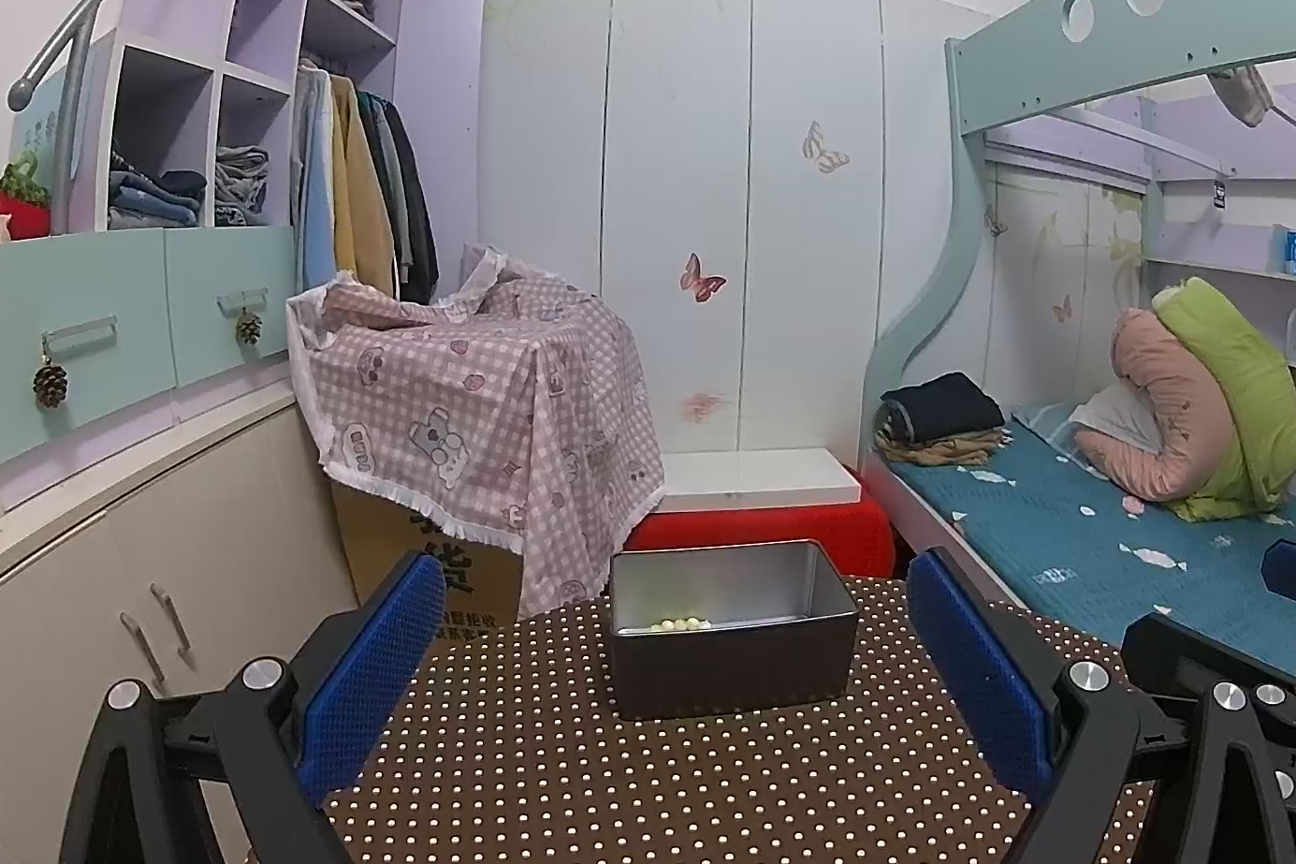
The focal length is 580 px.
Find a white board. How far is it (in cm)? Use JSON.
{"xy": [679, 33], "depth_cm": 142.6}
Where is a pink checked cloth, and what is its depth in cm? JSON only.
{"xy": [492, 409], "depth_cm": 83.6}
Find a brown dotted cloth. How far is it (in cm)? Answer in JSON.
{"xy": [534, 836], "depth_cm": 21.8}
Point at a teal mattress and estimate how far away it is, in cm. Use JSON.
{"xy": [1090, 557], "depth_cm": 92.4}
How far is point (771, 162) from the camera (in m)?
1.532
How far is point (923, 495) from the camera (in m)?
1.326
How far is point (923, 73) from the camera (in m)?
1.472
